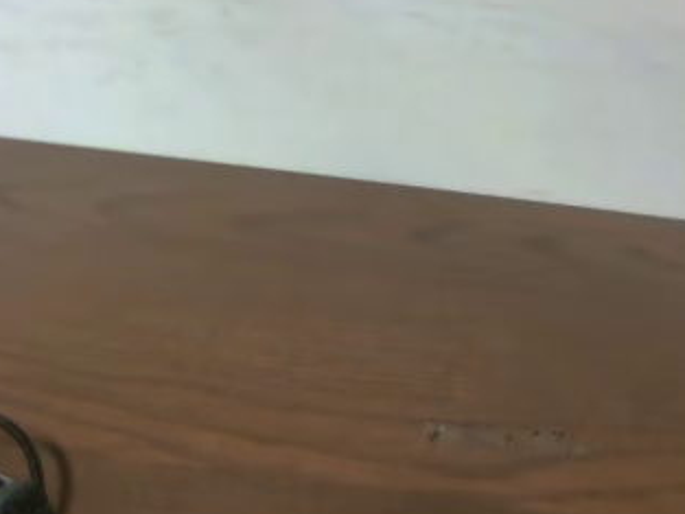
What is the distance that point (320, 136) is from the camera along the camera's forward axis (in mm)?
582

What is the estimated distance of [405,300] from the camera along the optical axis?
44.6cm

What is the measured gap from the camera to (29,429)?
335 mm

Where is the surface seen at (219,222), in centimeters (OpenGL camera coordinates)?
(-8.7, 2.5, -52.2)

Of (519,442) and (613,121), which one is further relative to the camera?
(613,121)

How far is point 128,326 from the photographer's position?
0.407 m

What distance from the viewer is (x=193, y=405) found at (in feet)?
1.160

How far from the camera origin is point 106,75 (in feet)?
1.936

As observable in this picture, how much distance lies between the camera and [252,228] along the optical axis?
0.518 metres

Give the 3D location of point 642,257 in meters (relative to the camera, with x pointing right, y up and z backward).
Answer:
(0.225, 0.000, -0.518)

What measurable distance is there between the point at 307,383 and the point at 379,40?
28.9cm

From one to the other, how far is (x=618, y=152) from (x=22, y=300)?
43.3 cm

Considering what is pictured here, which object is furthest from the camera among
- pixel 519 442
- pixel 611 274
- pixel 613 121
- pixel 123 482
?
pixel 613 121

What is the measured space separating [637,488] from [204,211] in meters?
0.354

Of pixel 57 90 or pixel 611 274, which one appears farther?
pixel 57 90

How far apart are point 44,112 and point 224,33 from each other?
0.174m

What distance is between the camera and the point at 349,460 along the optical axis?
1.074 ft

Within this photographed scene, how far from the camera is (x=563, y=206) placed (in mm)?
576

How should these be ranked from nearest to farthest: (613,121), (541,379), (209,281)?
(541,379), (209,281), (613,121)

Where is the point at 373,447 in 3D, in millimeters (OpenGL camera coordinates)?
(15, -91, -335)

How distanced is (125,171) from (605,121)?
0.379 metres

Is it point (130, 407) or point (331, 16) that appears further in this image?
point (331, 16)

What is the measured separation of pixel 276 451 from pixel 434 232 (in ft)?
0.812
